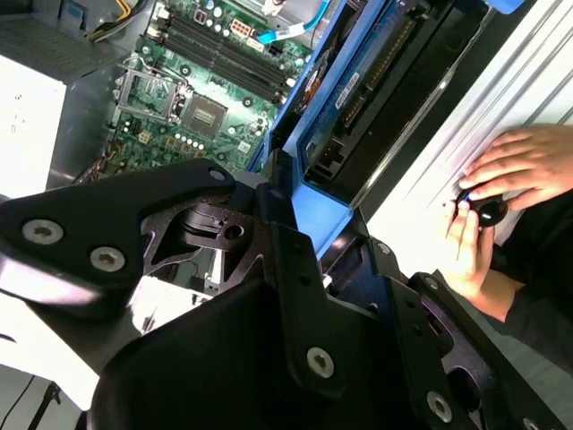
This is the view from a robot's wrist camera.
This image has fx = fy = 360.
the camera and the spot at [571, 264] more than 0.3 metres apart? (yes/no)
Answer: Yes
